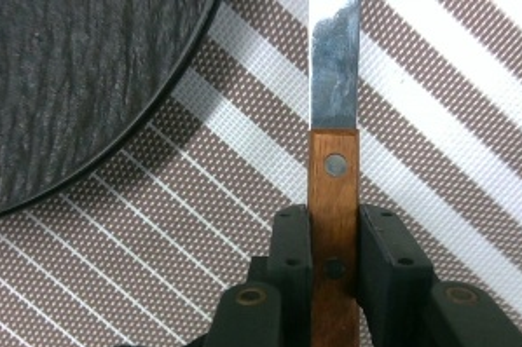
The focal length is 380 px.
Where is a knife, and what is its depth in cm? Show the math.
Pixel: (334, 187)
Endpoints: (309, 209), (357, 209)
Apparent size = 357 - 309 = 48 px
Real size ≈ 1.1 cm
Distance = focal length × real size / apparent size = 380 × 1.1 / 48 = 8.7 cm
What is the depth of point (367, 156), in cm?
13.3
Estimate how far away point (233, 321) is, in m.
0.061
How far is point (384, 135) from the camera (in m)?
0.132
